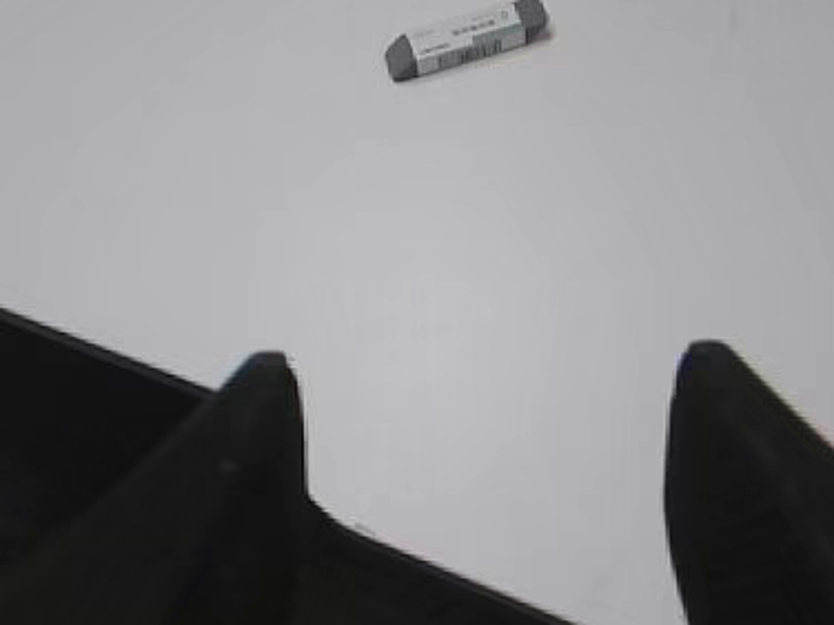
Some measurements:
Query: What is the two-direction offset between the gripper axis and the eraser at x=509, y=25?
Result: Right 1.3 cm, then down 3.7 cm
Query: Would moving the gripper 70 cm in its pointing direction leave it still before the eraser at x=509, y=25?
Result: Nope
